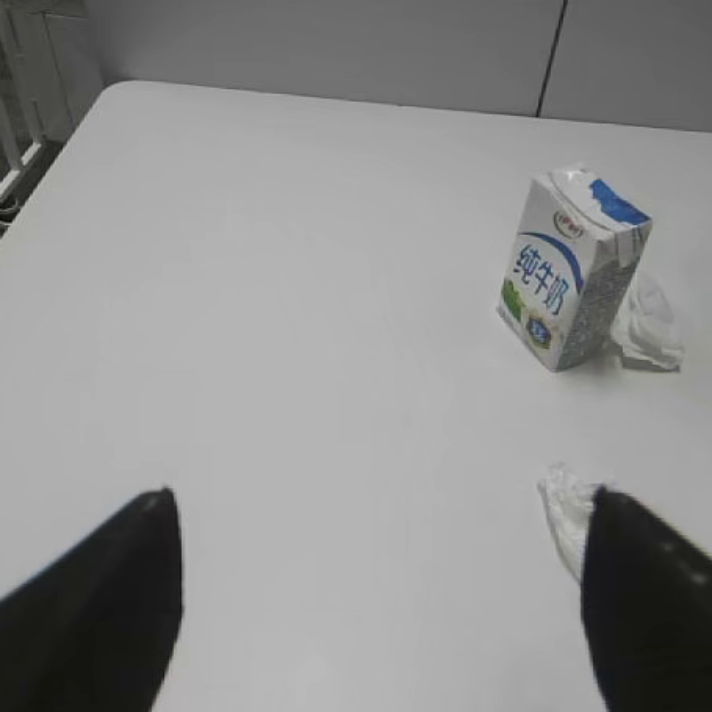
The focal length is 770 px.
Query: Operator question: is the wad @ 565,509 to the gripper's left in this view?
Result: nope
